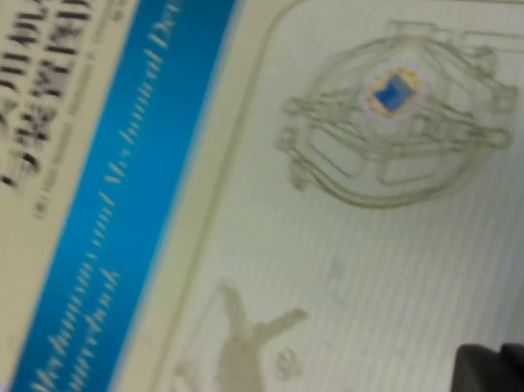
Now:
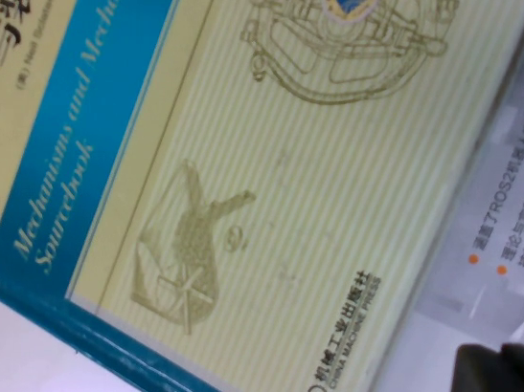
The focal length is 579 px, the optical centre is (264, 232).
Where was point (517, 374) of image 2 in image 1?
on the gripper
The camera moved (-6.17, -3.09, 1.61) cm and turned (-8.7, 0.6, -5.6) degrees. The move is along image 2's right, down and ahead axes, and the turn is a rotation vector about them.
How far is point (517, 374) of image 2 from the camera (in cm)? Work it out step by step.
Match in image 1: it moves with the camera, so can't triangulate
Depth ≈ 10.1 cm
